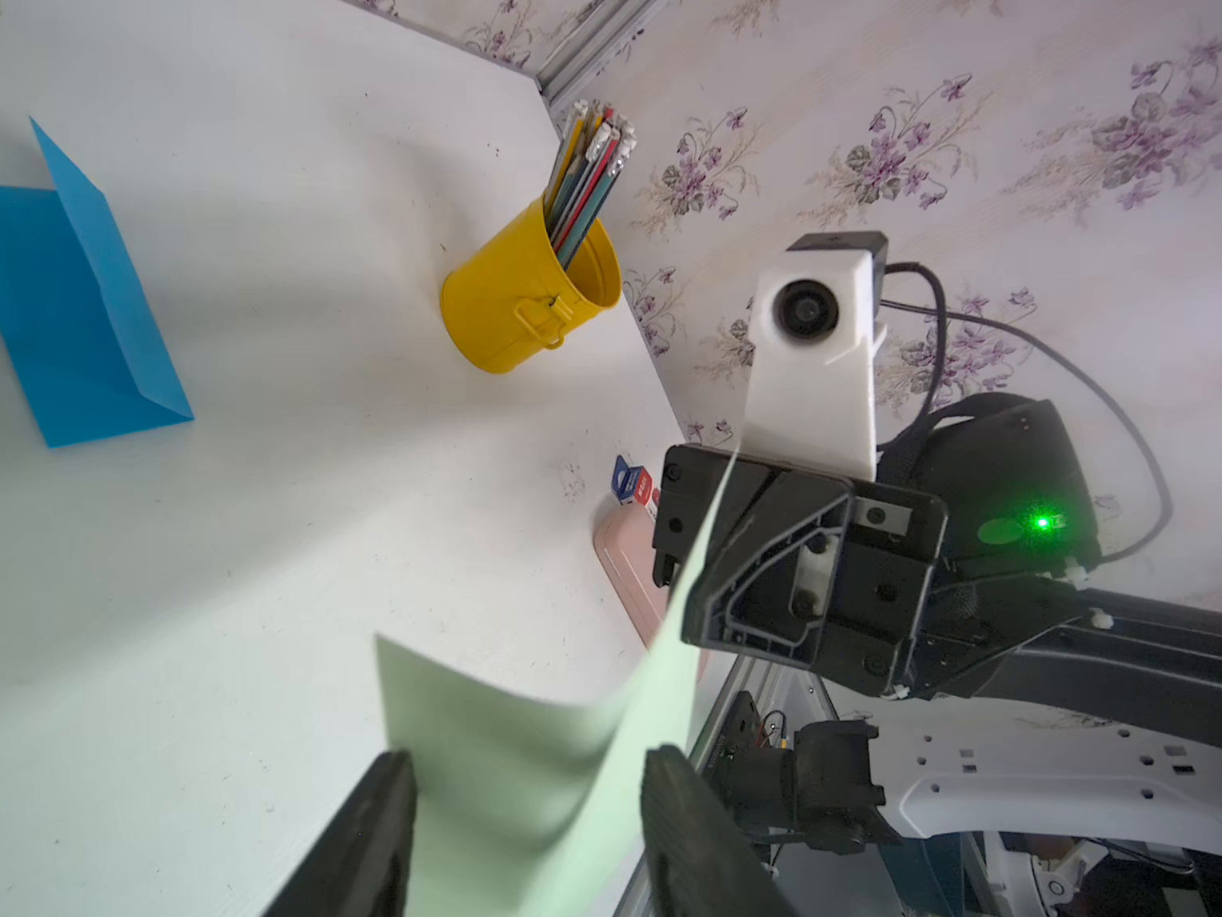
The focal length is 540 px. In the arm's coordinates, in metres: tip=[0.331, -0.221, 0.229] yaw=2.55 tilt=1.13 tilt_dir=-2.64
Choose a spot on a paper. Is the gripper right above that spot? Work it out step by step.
Paper: at (44, 248)
Going straight down, the gripper lands at: (179, 761)
Offset right in the picture: about -0.111 m
Offset up in the picture: about 0.203 m
Picture right, in the arm's axes = (cos(yaw), sin(yaw)) = (cos(2.55), sin(2.55)) = (-0.830, 0.558)
Picture up, in the arm's axes = (-sin(yaw), cos(yaw)) = (-0.558, -0.830)
Move = offset right * picture right + offset up * picture up = -0.111 * (-0.830, 0.558) + 0.203 * (-0.558, -0.830) = (-0.021, -0.230) m
New position = tip + move = (0.331, -0.221) + (-0.021, -0.230) = (0.310, -0.451) m
Distance to move = sqrt((-0.021)^2 + (-0.230)^2) = 0.231 m
Lined up (within 0.02 m)? 0.231 >= 0.02, so no
